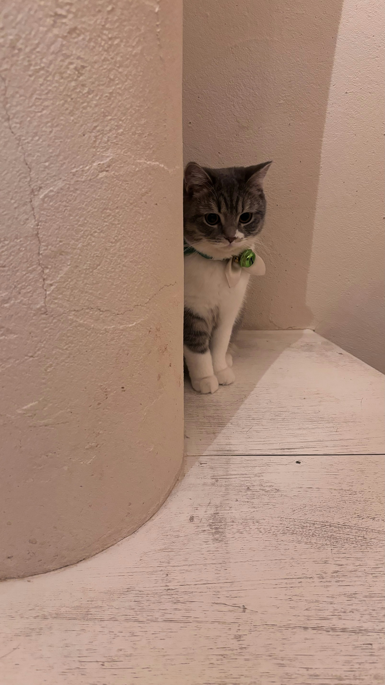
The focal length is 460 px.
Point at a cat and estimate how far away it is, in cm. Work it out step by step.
Position in the image: (207, 260)
Endpoints: (201, 392), (230, 168)
Span in pixels = √((230 - 201)² + (392 - 168)²) = 226 px
Real span ≈ 31.0 cm
Depth = focal length · real span / span in pixels = 460 · 31.0 / 226 = 63.1 cm
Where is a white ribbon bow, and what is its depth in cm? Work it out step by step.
Position in the image: (238, 268)
Endpoints: (226, 275), (264, 264)
Span in pixels = √((264 - 226)² + (275 - 264)²) = 40 px
Real span ≈ 5.5 cm
Depth = focal length · real span / span in pixels = 460 · 5.5 / 40 = 63.2 cm
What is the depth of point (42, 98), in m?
0.32
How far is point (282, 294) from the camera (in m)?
0.84
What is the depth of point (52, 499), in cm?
39.8
